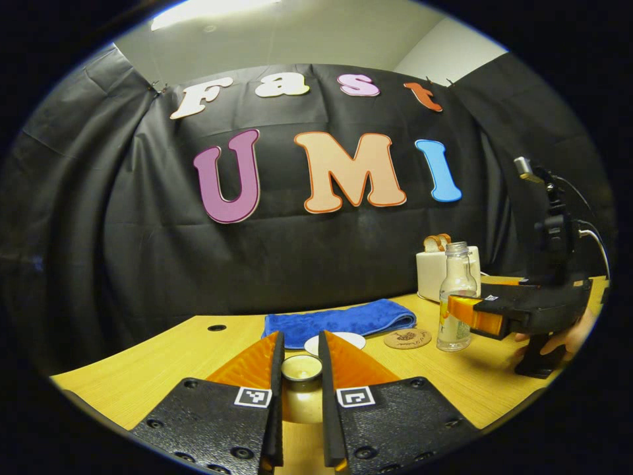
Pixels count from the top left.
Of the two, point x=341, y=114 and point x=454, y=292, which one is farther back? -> Point x=341, y=114.
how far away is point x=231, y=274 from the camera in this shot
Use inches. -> Approximately 23.5 in.
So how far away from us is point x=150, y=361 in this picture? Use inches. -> Approximately 8.9 in.
